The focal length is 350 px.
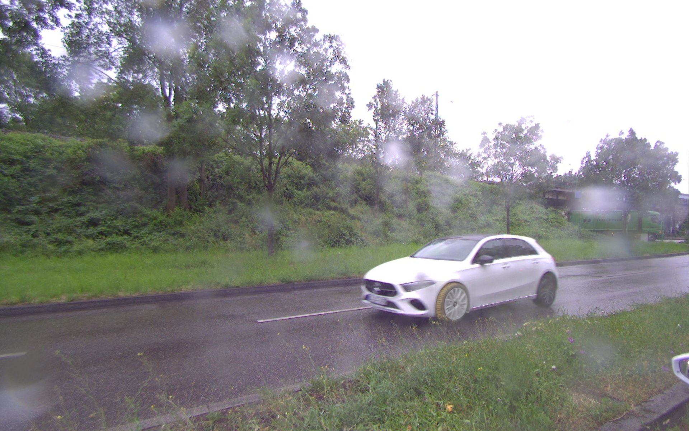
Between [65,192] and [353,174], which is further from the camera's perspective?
[353,174]

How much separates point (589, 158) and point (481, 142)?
50.3 feet

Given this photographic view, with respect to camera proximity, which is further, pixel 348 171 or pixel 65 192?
pixel 348 171

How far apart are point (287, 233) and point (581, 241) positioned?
19.9 metres

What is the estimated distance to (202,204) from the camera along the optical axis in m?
18.1

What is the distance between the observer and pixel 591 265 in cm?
1824

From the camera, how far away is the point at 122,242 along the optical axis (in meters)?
13.4

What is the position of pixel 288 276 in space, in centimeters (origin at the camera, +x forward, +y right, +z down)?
(974, -162, 154)

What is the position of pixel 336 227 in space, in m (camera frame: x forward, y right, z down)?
(18.20, -0.55, 0.46)

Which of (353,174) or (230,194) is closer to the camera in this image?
(230,194)

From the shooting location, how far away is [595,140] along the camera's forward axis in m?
30.2

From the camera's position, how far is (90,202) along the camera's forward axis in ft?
51.3

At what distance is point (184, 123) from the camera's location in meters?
10.3

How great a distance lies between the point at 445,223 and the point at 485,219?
557 cm

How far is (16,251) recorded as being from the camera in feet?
38.3

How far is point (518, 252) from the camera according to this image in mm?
6938

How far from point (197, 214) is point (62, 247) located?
237 inches

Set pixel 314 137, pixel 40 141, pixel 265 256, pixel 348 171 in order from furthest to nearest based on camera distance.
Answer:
pixel 348 171 > pixel 40 141 > pixel 265 256 > pixel 314 137

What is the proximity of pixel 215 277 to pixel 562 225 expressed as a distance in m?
31.4

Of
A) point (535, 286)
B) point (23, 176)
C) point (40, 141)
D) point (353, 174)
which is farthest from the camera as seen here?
point (353, 174)

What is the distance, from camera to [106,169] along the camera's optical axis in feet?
60.0

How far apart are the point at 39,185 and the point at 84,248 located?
6196 millimetres

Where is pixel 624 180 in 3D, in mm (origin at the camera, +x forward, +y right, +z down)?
(29502, 23138, -3041)
